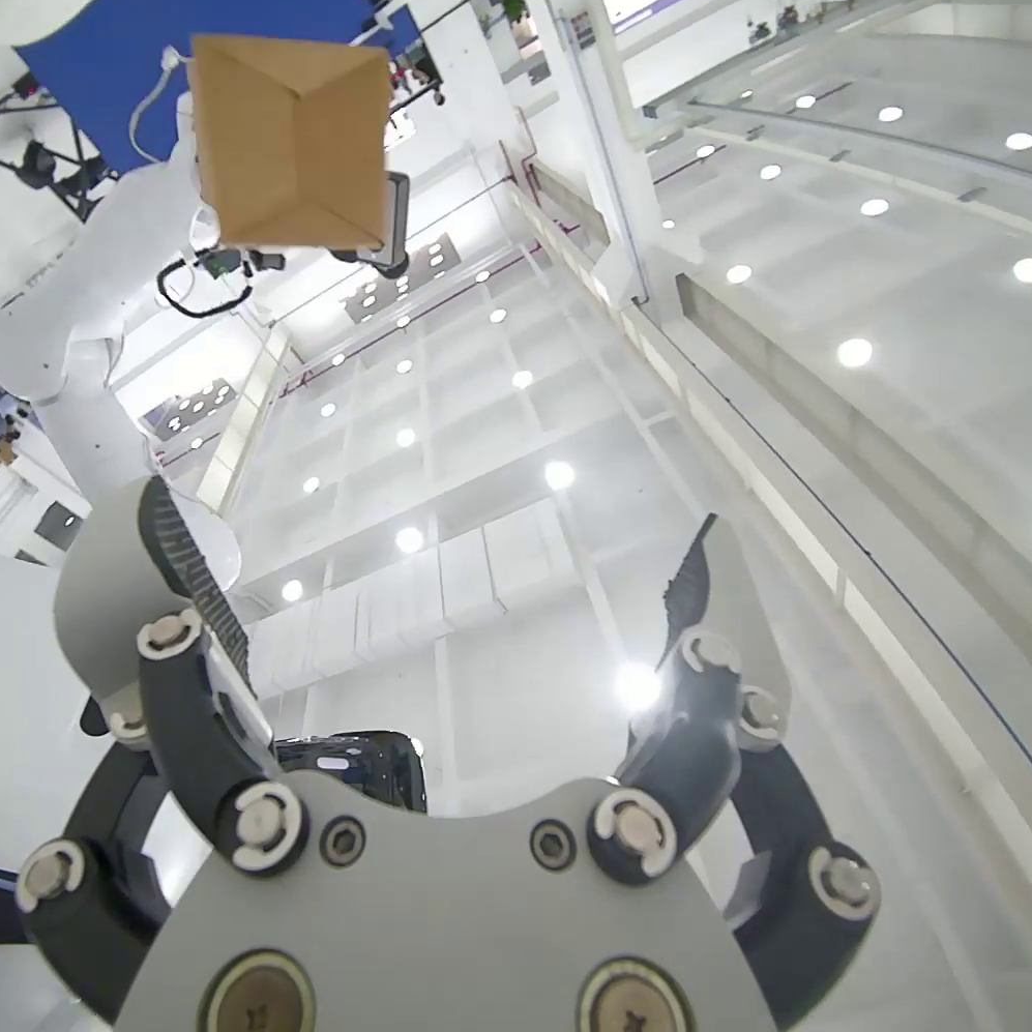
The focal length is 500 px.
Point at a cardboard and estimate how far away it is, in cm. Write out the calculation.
Position in the image: (288, 119)
Endpoints: (197, 139), (382, 145)
Size in the image = √((382 - 197)² + (145 - 139)²) = 185 px
True size ≈ 8.3 cm
Distance = focal length · true size / size in the image = 500 · 8.3 / 185 = 22.4 cm
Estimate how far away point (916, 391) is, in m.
3.764
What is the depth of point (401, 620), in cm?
641.2
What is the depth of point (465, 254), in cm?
845.8
